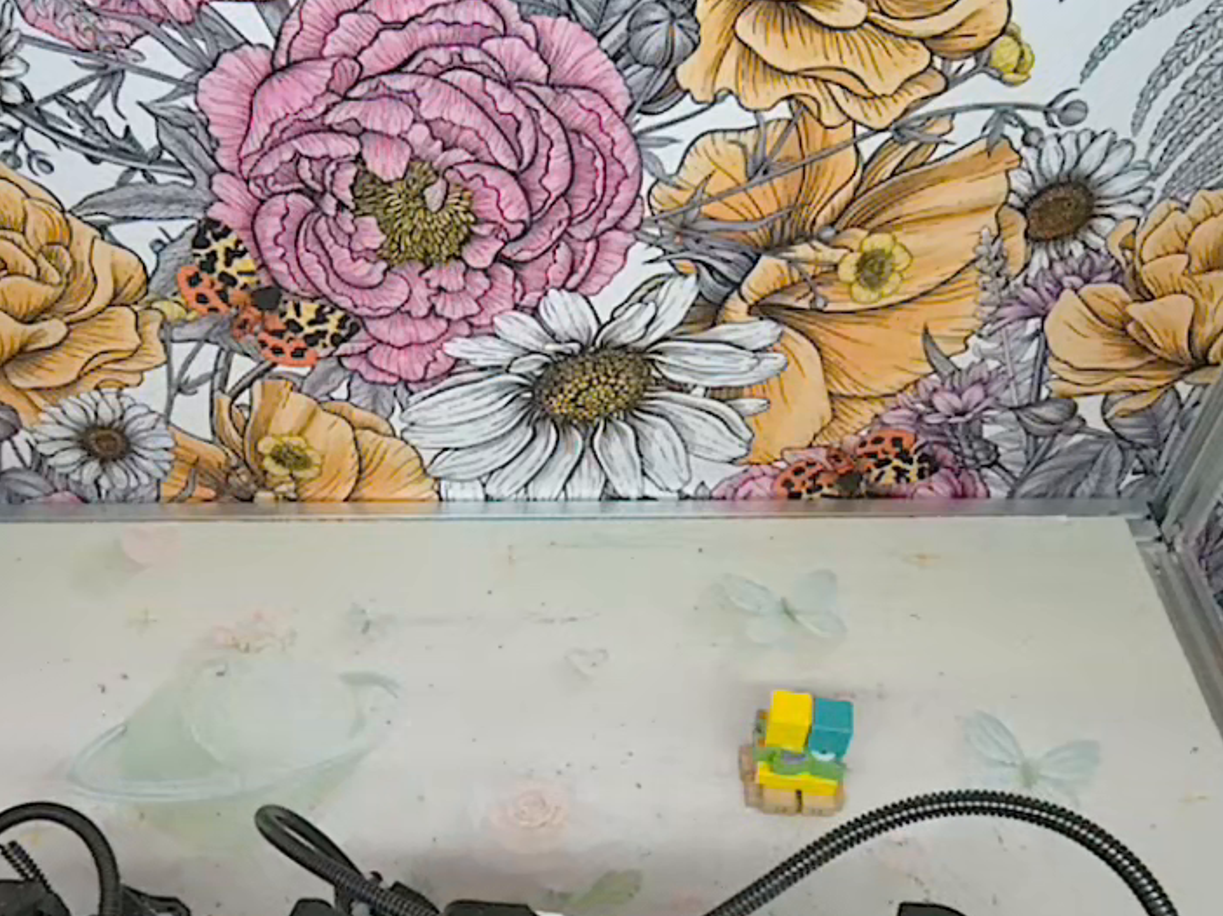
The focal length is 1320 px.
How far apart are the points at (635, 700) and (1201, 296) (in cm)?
58.1
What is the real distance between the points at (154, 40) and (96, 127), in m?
0.084
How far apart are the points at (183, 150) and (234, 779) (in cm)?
48.6
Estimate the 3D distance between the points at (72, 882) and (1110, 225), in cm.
95.6
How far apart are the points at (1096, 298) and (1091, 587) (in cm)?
25.3
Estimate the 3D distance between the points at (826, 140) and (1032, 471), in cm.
42.9
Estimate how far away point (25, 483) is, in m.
1.259
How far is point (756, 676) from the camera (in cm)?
112.3
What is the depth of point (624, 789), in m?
1.053
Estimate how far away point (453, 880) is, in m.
1.003
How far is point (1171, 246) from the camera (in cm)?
106.9
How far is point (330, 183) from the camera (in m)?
1.019
